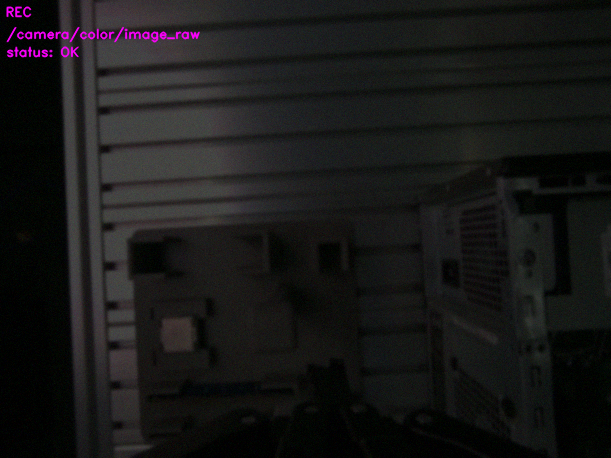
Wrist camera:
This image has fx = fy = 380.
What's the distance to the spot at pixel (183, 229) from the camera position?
37.5cm

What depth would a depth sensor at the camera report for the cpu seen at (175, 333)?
35.7cm

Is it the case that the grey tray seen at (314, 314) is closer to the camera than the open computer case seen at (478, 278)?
No

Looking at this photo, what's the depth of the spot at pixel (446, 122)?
38.1cm

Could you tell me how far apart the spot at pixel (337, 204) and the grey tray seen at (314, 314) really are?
11.1cm

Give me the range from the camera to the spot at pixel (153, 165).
38.3cm

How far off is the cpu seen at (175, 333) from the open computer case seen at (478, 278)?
27.1cm

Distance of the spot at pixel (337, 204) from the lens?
38.0cm

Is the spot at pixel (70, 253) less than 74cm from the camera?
Yes

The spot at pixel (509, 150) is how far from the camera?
38.0cm

